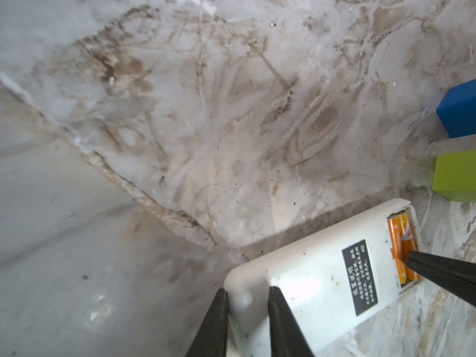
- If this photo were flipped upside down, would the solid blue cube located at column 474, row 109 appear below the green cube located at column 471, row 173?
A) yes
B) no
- A
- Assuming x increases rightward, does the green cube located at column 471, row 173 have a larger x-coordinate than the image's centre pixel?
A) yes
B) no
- A
